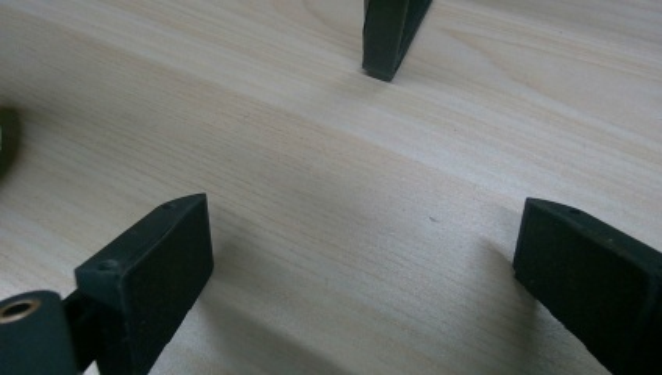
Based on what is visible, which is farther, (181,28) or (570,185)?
(181,28)

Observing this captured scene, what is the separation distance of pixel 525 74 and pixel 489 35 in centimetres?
2.3

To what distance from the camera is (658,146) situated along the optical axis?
0.109 m

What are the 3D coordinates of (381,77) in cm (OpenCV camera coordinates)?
(1.8, -3.9, 12.1)

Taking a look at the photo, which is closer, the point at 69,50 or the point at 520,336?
the point at 520,336

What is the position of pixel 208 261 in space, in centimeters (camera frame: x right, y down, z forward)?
(-3.0, 1.8, 8.4)

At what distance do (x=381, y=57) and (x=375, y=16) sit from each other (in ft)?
0.047

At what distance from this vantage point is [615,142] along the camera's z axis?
10.9 cm

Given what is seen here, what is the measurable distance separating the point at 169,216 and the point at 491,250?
0.081 metres

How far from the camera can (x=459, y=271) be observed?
0.090 meters

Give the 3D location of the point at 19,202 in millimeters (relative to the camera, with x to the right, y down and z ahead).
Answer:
(-92, 4, 100)

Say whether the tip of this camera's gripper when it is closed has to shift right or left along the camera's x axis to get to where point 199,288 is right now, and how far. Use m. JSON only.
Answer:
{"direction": "left", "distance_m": 0.039}

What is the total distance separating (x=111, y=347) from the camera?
5.4 cm

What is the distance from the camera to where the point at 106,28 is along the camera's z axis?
0.452 feet

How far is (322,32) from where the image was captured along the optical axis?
0.135m

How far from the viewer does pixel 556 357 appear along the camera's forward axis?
0.080 metres

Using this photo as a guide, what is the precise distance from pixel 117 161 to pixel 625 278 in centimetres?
12.8

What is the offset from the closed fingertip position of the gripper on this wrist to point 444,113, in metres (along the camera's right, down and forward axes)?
(0.030, -0.032, 0.003)

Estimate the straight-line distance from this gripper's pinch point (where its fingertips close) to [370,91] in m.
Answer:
0.041

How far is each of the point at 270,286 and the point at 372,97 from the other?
2.81 inches

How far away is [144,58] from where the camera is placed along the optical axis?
12.9cm

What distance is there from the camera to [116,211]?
9.8 cm

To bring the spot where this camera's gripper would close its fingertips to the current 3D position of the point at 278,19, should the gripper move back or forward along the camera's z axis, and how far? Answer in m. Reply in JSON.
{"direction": "forward", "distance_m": 0.027}

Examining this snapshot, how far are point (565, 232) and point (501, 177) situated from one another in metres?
0.039
